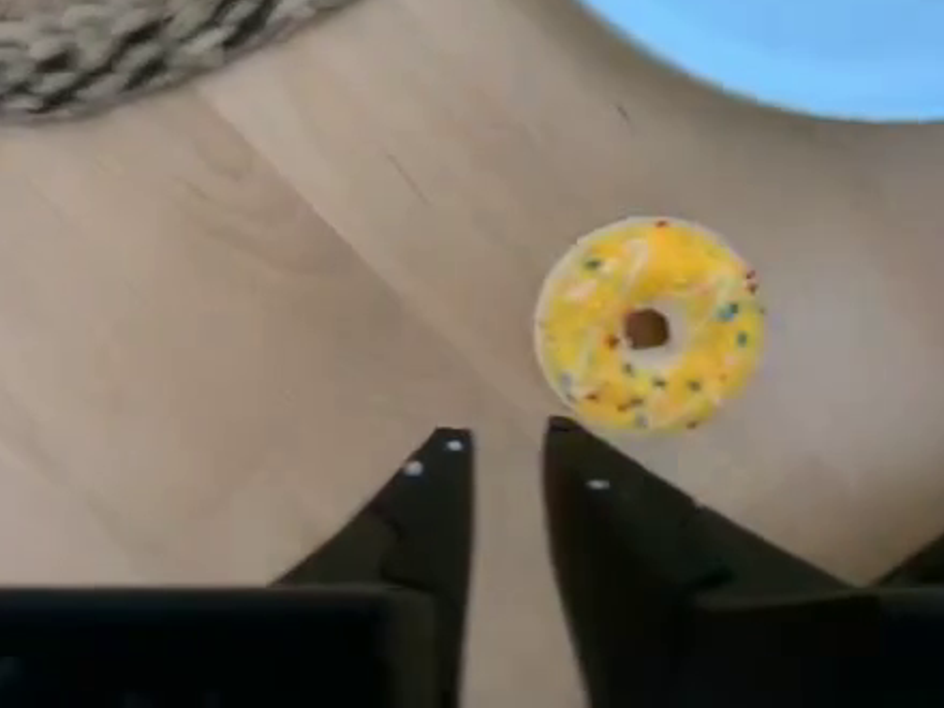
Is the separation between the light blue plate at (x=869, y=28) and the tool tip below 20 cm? Yes.
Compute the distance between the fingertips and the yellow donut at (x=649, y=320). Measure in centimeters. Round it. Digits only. 5
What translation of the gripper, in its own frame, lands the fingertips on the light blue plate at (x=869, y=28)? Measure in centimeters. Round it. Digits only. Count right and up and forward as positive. (7, 6, 4)
